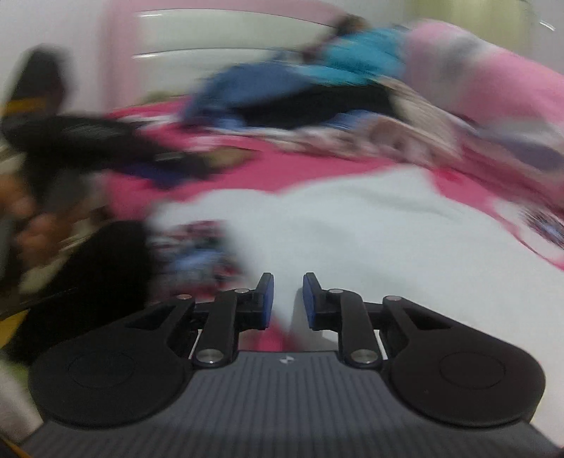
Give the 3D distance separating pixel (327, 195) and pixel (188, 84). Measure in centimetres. Approximately 98.2cm.
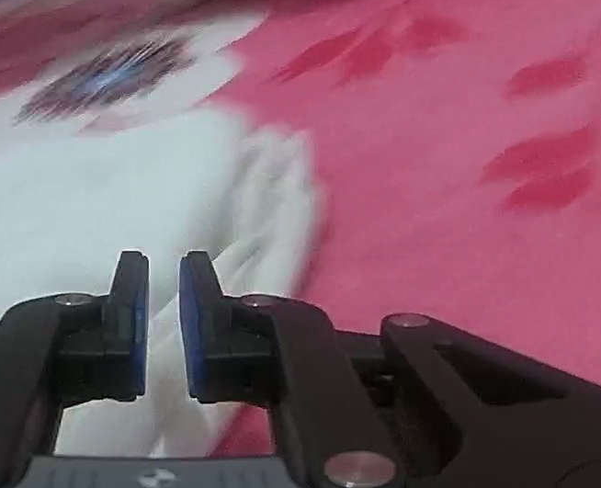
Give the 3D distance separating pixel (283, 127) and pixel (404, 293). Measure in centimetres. Approximately 16.2cm.
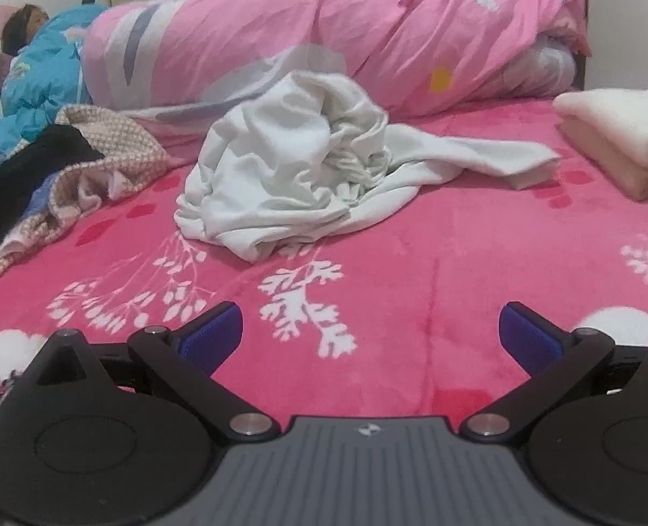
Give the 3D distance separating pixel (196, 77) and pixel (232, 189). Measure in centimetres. Approximately 27.9cm.
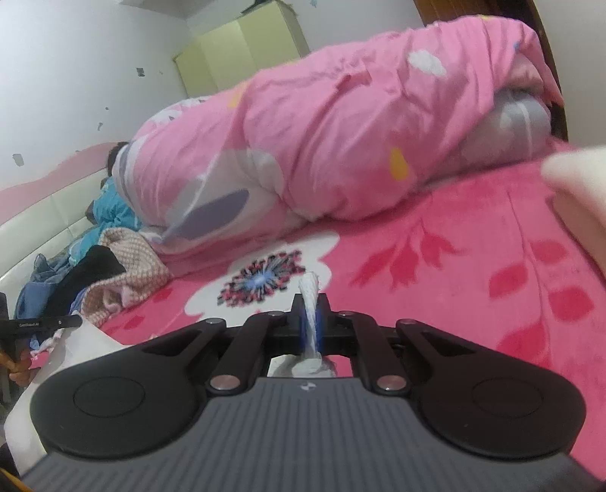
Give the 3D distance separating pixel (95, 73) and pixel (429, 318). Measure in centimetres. Approximately 221.4cm.
